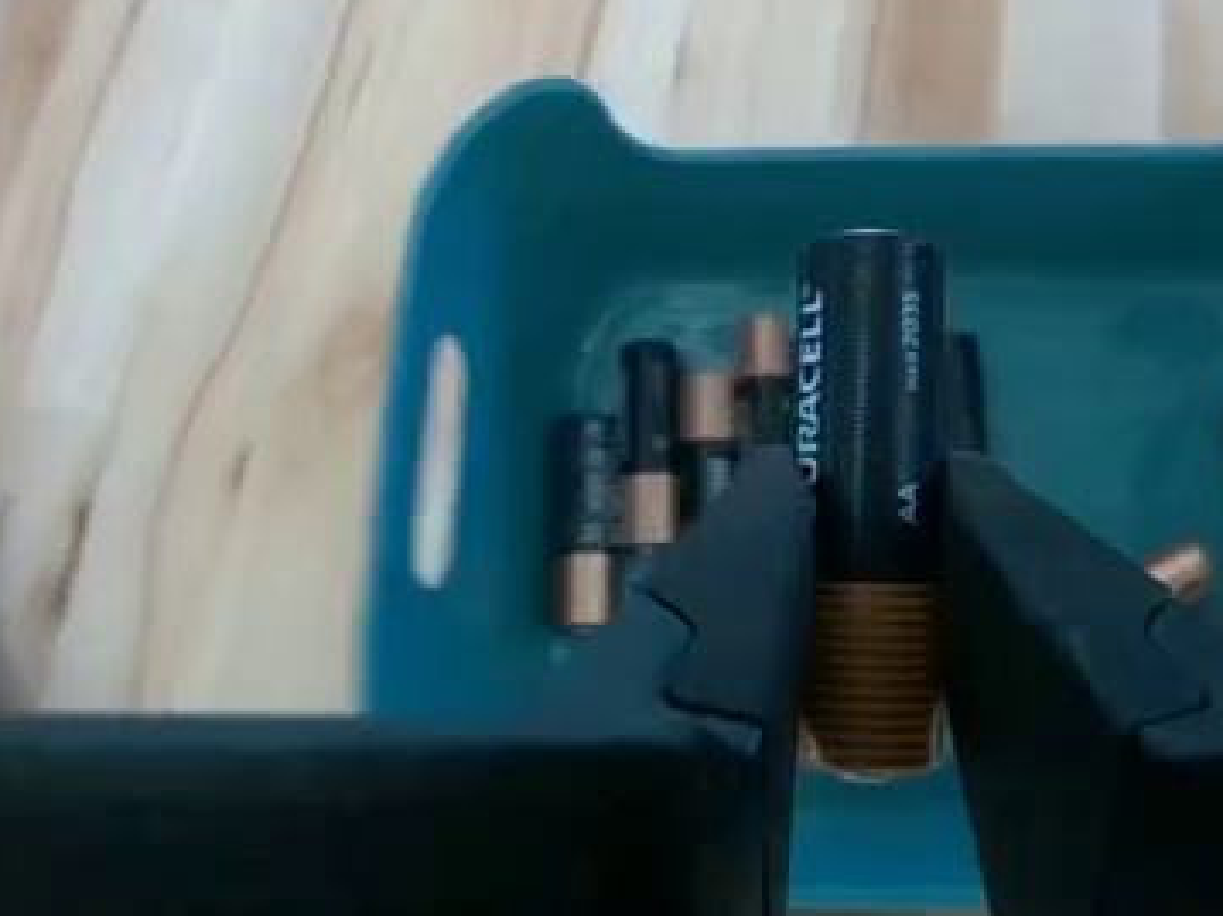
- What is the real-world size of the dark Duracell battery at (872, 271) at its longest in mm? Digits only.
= 46
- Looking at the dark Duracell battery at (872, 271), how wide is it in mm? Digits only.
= 10
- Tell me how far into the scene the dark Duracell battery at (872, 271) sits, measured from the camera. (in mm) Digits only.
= 99
